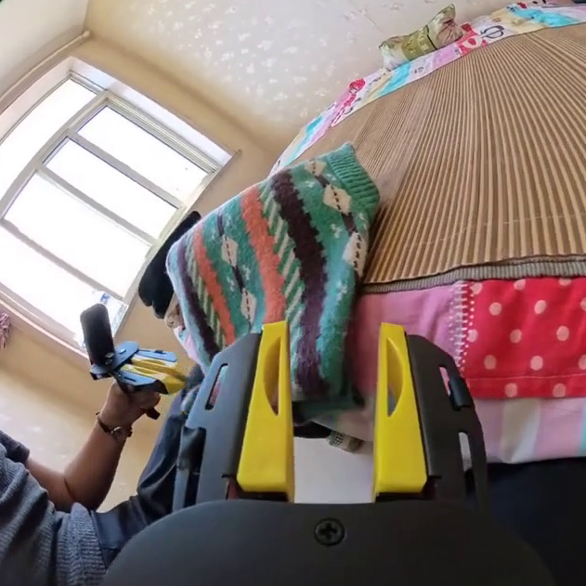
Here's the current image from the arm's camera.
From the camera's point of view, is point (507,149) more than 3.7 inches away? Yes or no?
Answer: Yes
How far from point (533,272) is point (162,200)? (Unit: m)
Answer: About 2.618 metres apart.
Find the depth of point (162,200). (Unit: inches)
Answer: Depth: 86.9 inches.
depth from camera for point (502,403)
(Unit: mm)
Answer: Its depth is about 132 millimetres.
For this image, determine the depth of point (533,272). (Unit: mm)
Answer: 140 millimetres from the camera.
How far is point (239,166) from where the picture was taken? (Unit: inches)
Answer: It's about 92.4 inches away.
